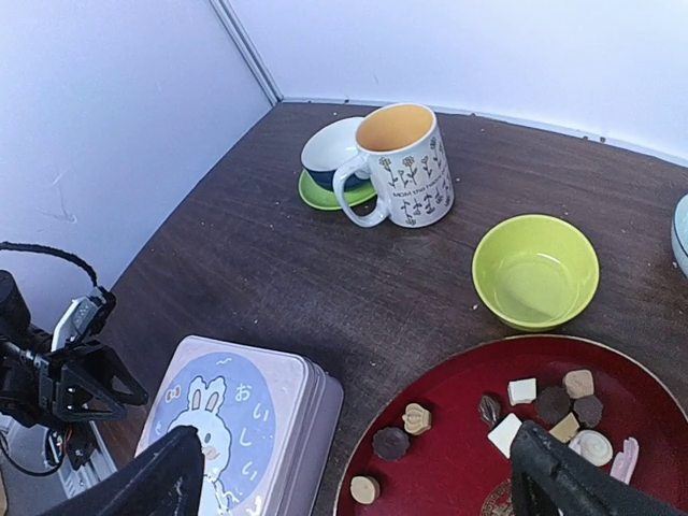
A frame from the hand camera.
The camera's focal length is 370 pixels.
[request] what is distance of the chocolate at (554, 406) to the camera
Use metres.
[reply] 0.238 metres
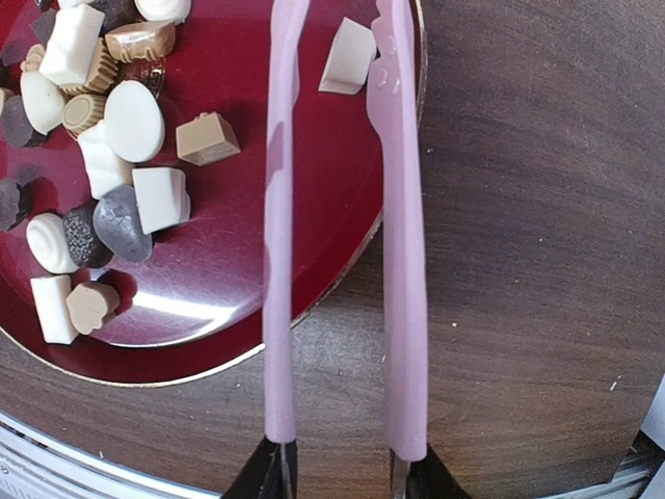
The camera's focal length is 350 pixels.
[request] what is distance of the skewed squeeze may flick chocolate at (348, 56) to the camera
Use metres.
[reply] 0.119 metres
